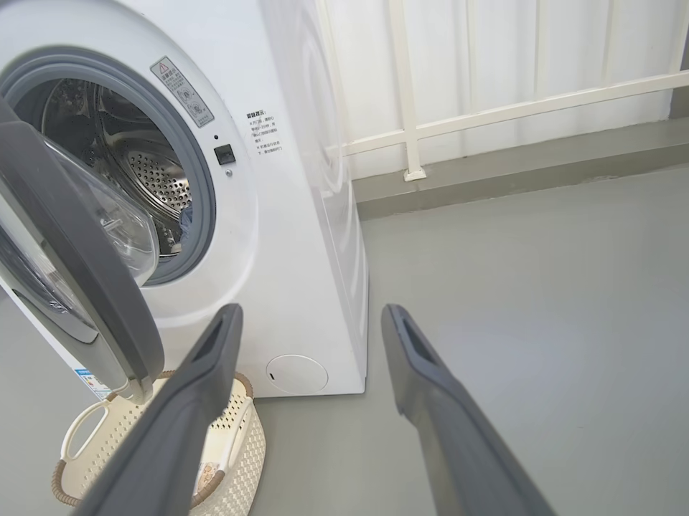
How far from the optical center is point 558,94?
105.7 cm

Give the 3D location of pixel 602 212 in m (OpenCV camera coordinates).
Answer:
(0.645, -0.115, 0.953)

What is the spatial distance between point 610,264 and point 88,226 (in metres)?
0.901

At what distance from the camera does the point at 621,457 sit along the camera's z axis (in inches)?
17.92

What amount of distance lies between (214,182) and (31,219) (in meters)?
0.238

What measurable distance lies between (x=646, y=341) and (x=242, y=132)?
67.4cm

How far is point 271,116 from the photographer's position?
0.352 metres

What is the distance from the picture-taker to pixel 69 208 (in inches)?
8.01

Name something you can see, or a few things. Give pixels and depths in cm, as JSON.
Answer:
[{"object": "white railing", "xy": [524, 108], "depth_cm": 105.7}, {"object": "washer", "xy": [301, 236], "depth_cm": 42.6}, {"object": "basket", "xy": [245, 443], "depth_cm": 44.1}]

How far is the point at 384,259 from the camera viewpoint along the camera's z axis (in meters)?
0.966

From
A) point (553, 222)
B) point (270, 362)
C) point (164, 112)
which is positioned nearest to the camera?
point (164, 112)

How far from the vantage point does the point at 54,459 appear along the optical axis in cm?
59.7

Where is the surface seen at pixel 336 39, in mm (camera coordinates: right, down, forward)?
(-24, -609, 965)

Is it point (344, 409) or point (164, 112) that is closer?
point (164, 112)

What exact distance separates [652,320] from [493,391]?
29.8 centimetres

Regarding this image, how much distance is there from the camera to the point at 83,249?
0.208 m

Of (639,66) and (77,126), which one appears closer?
(77,126)

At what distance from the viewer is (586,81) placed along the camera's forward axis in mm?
1035
